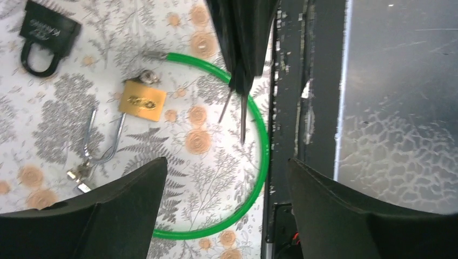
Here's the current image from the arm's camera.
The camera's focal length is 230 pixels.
teleop check: sideways distance from claw to the brass padlock located at [142, 101]?
[A] left 12.1 cm
[B] right 12.1 cm

A

What's the spacing between the jaw tips and the black padlock located at [46, 35]?
[A] 41.8 cm
[B] 29.7 cm
[C] 58.8 cm

B

how far in front of the tool tip is the brass padlock located at [142, 101], along the approach
[A] 16.0 cm
[B] 32.0 cm
[C] 45.2 cm
[D] 22.7 cm

A

